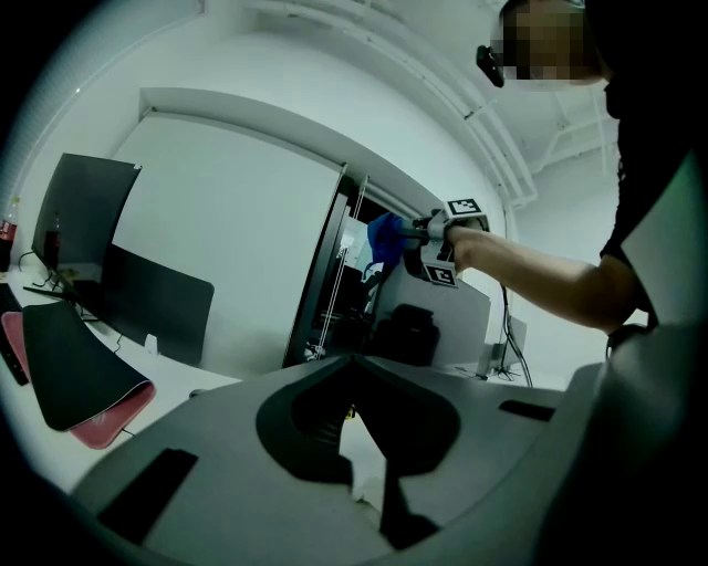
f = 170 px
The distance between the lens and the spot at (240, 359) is 55cm.
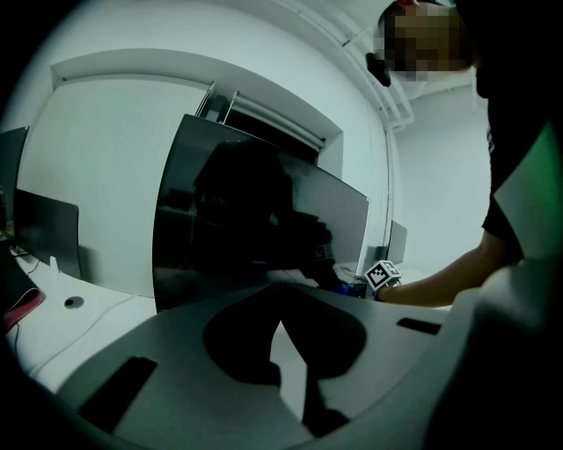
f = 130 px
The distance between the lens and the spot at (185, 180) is 18cm.
